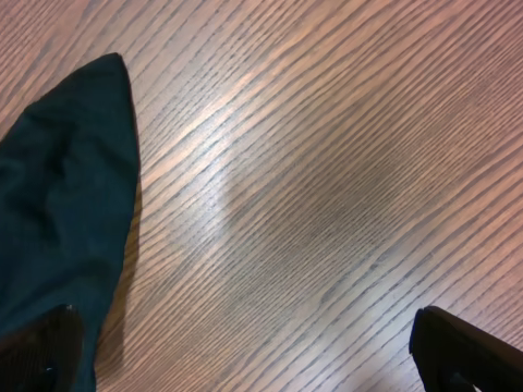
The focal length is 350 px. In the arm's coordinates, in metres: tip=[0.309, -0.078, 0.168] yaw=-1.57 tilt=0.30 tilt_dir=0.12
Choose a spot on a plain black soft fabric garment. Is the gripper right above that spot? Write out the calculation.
Plain black soft fabric garment: pixel (27, 259)
Going straight down, the gripper lands at: (256, 209)
Error right in the picture: about -0.175 m
Error up in the picture: about -0.039 m
Picture right, in the arm's axes = (cos(yaw), sin(yaw)) = (cos(-1.57), sin(-1.57)) = (0.001, -1.000)
Picture up, in the arm's axes = (-sin(yaw), cos(yaw)) = (1.000, 0.001)
Move = error right * picture right + error up * picture up = -0.175 * (0.001, -1.000) + (-0.039) * (1.000, 0.001) = (-0.039, 0.175) m
Target = tip + move = (0.309, -0.078) + (-0.039, 0.175) = (0.270, 0.097) m
Distance to move = sqrt((-0.039)^2 + 0.175^2) = 0.179 m
Lined up (within 0.02 m)? 0.179 >= 0.02, so no
